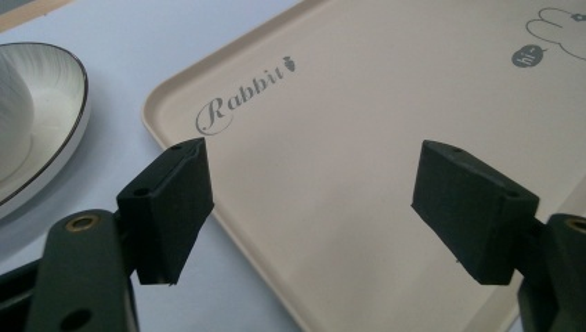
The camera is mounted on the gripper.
<question>Quick check: how far is the tray at x=386, y=118 from the surface at x=377, y=163?</question>
<answer>4.0 cm.</answer>
<question>Depth of the surface at x=377, y=163 from the viewer?</question>
<answer>19.9 cm.</answer>
<question>Estimate depth: the tray at x=386, y=118.</question>
<answer>21.9 cm.</answer>
<question>The surface at x=248, y=219 is how far from the camera?</question>
<answer>18.5 cm.</answer>
<question>Tell me how far into the scene the surface at x=350, y=101 sits, measured from the camera.</question>
<answer>23.0 cm.</answer>
<question>Seen from the camera, which is farther off, the surface at x=138, y=159 or the surface at x=379, y=25?</question>
<answer>The surface at x=379, y=25.</answer>
<question>What's the distance to the surface at x=585, y=206 from the camera position?</question>
<answer>17.5 cm.</answer>
<question>Report the depth value at the surface at x=84, y=180.</question>
<answer>21.4 cm.</answer>
